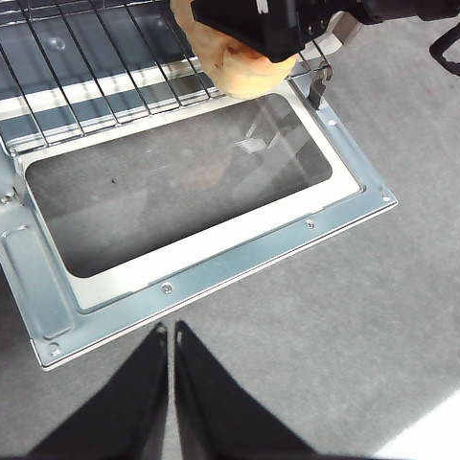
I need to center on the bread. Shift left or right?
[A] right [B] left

[A]

